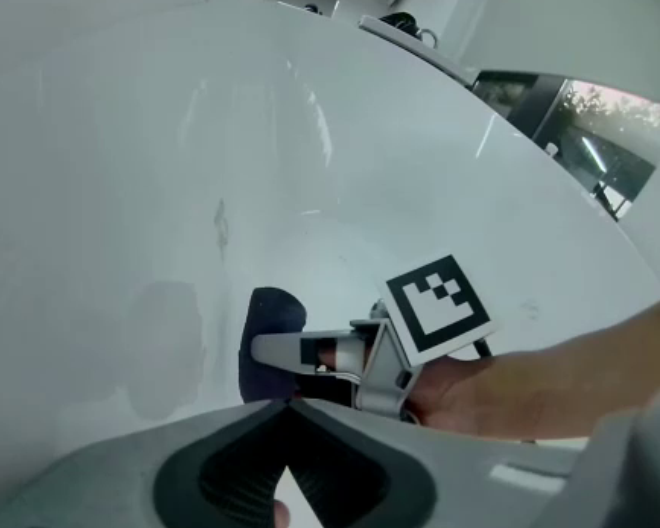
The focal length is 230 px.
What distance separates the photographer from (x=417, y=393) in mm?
138

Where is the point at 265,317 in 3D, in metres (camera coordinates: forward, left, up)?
(0.213, 0.063, -0.052)

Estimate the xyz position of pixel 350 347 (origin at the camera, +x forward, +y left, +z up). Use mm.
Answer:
(160, -16, -60)

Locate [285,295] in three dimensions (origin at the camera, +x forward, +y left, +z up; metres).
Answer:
(0.235, 0.047, -0.033)

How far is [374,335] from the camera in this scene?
6.16 inches

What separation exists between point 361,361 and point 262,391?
4.22 inches

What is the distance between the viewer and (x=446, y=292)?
0.471ft

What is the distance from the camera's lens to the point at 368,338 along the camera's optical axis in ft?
0.522

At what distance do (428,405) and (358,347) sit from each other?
0.208ft

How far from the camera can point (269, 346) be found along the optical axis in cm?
18.4

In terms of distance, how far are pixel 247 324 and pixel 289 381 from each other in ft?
0.230

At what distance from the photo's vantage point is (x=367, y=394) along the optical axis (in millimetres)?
131

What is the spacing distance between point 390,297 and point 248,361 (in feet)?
0.477

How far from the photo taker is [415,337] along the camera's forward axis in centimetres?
13.5

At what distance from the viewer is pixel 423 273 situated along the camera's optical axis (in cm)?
15.3

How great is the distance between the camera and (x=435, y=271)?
0.498 feet

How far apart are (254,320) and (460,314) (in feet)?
0.574
